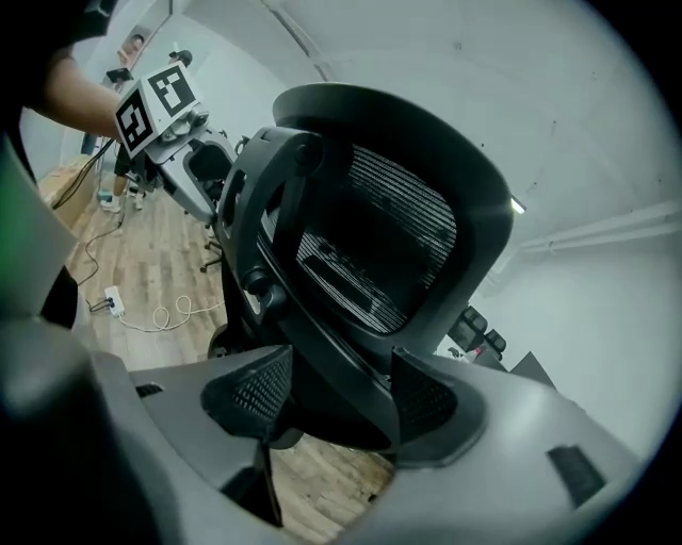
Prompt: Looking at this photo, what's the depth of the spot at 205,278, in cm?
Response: Around 118.6 cm

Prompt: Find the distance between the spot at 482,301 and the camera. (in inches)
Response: Around 121.7 in

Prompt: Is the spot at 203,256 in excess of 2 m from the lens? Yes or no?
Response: No

